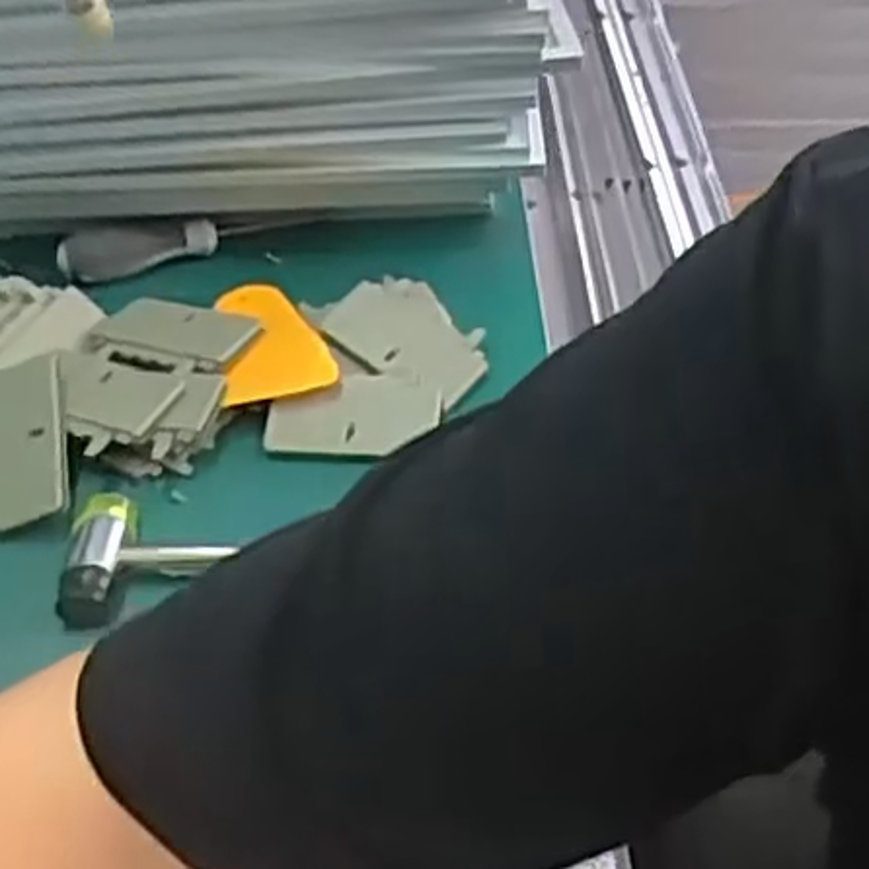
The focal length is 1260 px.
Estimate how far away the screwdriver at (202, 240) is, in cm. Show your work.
Edges: (58, 243), (329, 217)
True size across the line of sight: about 15.9 cm
Size in pixels = sqrt((329 - 58)^2 + (243 - 217)^2) = 272 px
Distance = focal length * true size / size in pixels = 1260 * 15.9 / 272 = 73.7 cm
